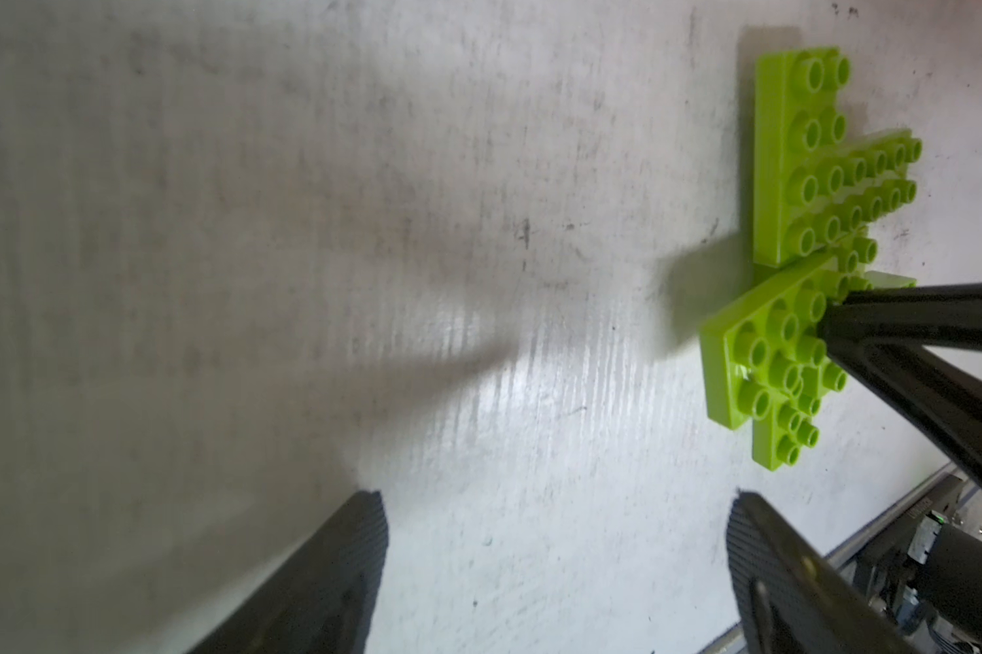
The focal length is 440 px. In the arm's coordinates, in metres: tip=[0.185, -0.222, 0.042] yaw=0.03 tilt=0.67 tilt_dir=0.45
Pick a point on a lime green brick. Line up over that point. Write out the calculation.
Lime green brick: pixel (828, 184)
Spot straight below the gripper: (492, 447)
Error right in the picture ~ 0.109 m
Error up in the picture ~ 0.064 m
Picture right, in the arm's axes = (cos(yaw), sin(yaw)) = (cos(0.03), sin(0.03)) = (1.000, 0.030)
Picture up, in the arm's axes = (-sin(yaw), cos(yaw)) = (-0.030, 1.000)
Move = error right * picture right + error up * picture up = 0.109 * (1.000, 0.030) + 0.064 * (-0.030, 1.000) = (0.107, 0.067) m
Target = tip + move = (0.185, -0.222) + (0.107, 0.067) = (0.292, -0.155) m
Length of the move = sqrt(0.107**2 + 0.067**2) = 0.126 m
Lined up to begin with (within 0.02 m)? 0.126 >= 0.02, so no
